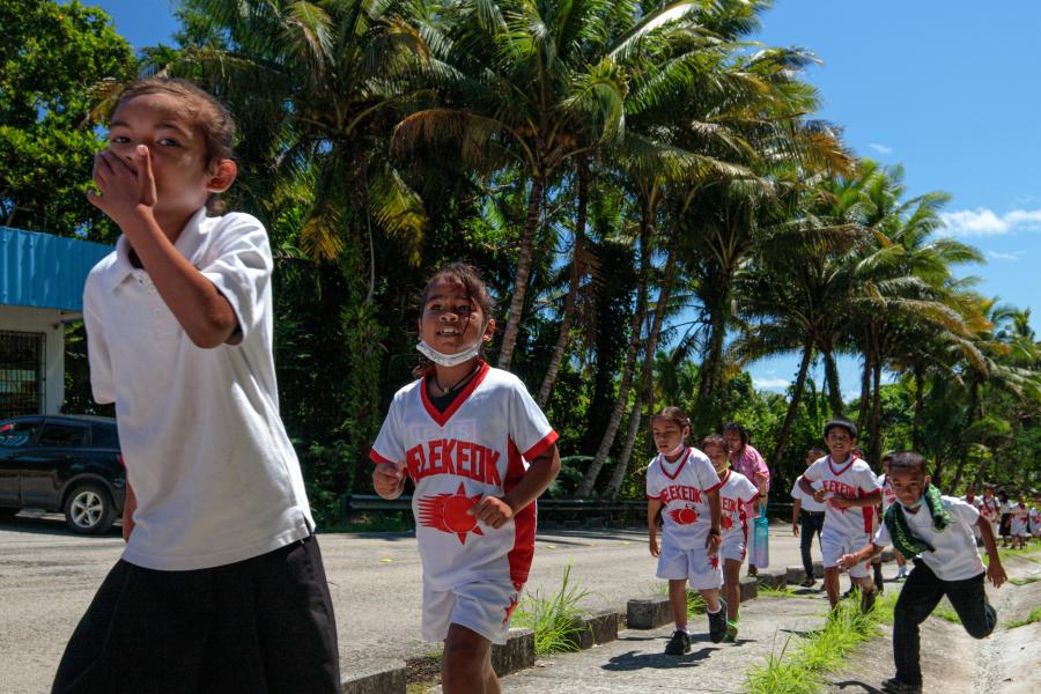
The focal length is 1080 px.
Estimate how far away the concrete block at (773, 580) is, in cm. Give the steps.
Edges: (756, 578), (787, 577)
Actual size ≈ 33.4 cm
Size in the image = √((787 − 756)² + (578 − 577)²) = 31 px
Distance = focal length × actual size / size in the image = 1080 × 33.4 / 31 = 1163.6 cm
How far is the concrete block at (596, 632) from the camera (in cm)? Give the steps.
Edges: (575, 636), (623, 621)
Actual size ≈ 33.7 cm
Size in the image = √((623 − 575)² + (636 − 621)²) = 50 px
Distance = focal length × actual size / size in the image = 1080 × 33.7 / 50 = 727.9 cm
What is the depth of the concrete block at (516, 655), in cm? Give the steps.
Edges: (514, 628), (513, 673)
Actual size ≈ 25.1 cm
Size in the image = √((514 − 513)² + (673 − 628)²) = 45 px
Distance = focal length × actual size / size in the image = 1080 × 25.1 / 45 = 602.4 cm
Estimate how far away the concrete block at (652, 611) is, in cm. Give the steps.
Edges: (625, 613), (671, 613)
Actual size ≈ 35.0 cm
Size in the image = 671 − 625 = 46 px
Distance = focal length × actual size / size in the image = 1080 × 35.0 / 46 = 821.7 cm
